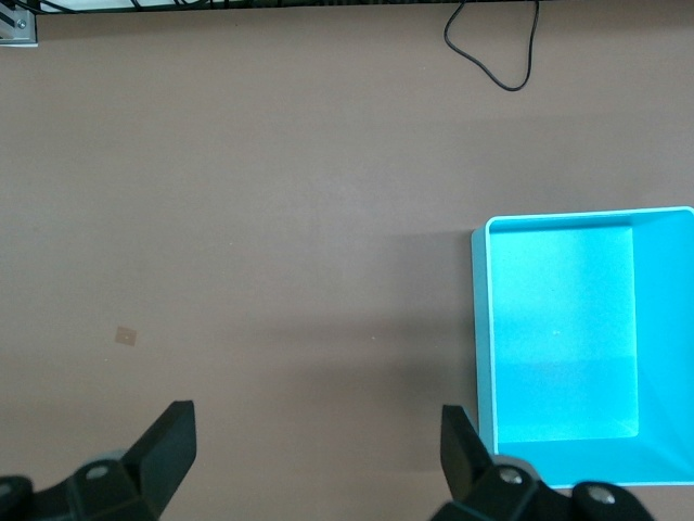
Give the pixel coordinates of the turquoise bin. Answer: (484, 327)
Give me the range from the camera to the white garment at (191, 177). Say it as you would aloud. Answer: White garment not visible
